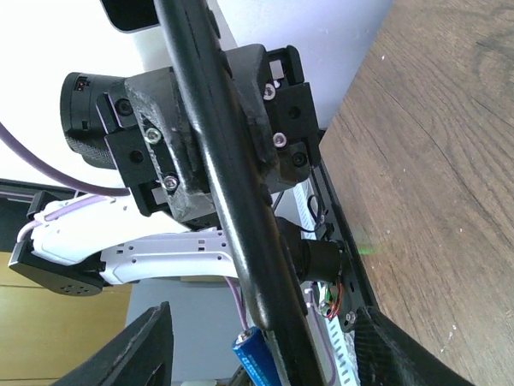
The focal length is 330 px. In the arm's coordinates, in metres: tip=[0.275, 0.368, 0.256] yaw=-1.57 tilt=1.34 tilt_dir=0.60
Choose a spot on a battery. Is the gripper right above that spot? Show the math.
Battery: at (257, 364)
Going straight down, the gripper lands at: (277, 325)
Gap right in the picture ≈ -0.008 m
Gap up in the picture ≈ -0.010 m
Picture right, in the arm's axes = (cos(yaw), sin(yaw)) = (cos(-1.57), sin(-1.57)) = (0.001, -1.000)
Picture up, in the arm's axes = (-sin(yaw), cos(yaw)) = (1.000, 0.001)
Move = gap right × picture right + gap up × picture up = -0.008 × (0.001, -1.000) + (-0.010) × (1.000, 0.001) = (-0.010, 0.008) m
New position = tip + move = (0.275, 0.368) + (-0.010, 0.008) = (0.265, 0.376) m
Distance to move = √((-0.010)² + 0.008²) = 0.013 m
Lined up (within 0.02 m)? 0.013 < 0.02, so yes
